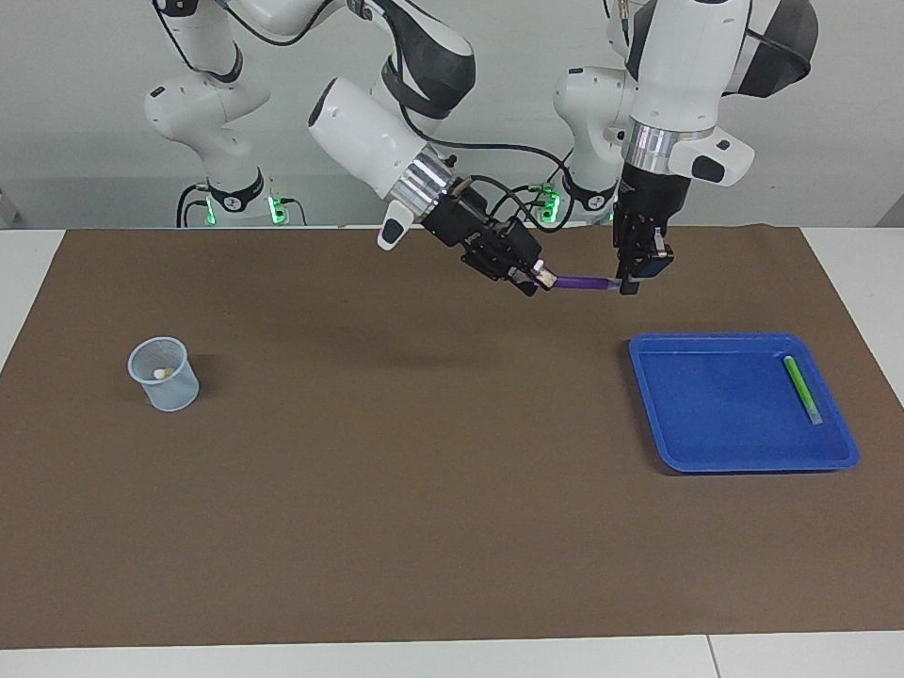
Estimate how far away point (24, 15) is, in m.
1.450
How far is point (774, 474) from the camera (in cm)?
92.6
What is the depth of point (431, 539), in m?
0.866
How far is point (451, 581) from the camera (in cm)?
83.2
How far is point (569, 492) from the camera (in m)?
0.911
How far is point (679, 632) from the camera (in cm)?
79.0
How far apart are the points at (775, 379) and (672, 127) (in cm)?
65.4
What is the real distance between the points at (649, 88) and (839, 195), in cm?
197.2
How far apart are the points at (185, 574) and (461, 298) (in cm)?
66.6
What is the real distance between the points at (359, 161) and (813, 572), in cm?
86.3
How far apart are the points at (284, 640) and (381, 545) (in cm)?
17.9
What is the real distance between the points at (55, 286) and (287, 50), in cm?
87.3
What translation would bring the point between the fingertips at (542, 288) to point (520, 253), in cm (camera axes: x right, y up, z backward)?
-4.0, 3.5, 6.5
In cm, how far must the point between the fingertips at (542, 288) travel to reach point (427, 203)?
19.0
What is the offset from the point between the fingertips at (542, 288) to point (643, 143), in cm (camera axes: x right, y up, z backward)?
7.4, 13.8, 14.3
